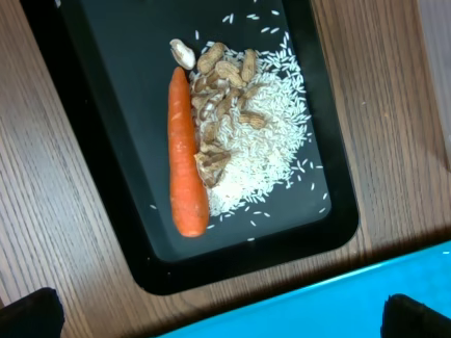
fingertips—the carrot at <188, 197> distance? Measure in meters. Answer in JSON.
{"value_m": 0.177}
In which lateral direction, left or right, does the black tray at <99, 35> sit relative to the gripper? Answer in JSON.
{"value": "left"}
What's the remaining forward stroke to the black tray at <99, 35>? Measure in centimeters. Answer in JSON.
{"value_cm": 22.2}
